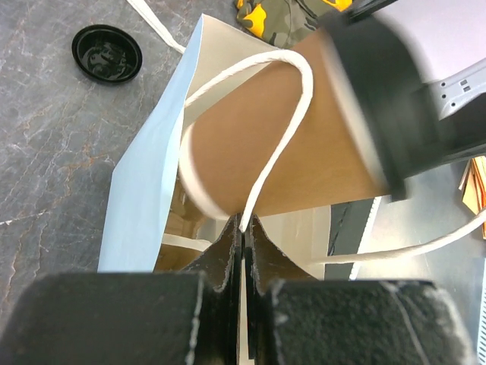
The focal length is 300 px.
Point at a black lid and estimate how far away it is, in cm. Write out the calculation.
Position in the image: (107, 53)
Edges: (73, 54), (141, 54)
Apparent size = 141 - 73 = 68 px
Physical size ≈ 8.9 cm
Depth = focal length × physical size / apparent size = 300 × 8.9 / 68 = 39.3 cm
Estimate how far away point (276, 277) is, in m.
0.076
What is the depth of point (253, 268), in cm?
8.4
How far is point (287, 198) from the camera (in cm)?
13.8
